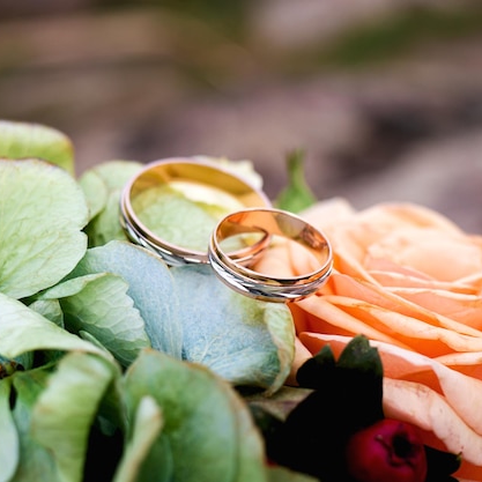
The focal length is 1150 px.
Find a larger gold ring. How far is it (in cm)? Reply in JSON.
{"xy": [188, 187], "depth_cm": 17.5}
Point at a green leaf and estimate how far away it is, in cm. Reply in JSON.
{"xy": [10, 224], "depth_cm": 15.0}
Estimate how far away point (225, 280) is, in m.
0.14
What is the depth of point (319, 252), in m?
0.16
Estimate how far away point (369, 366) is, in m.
0.14
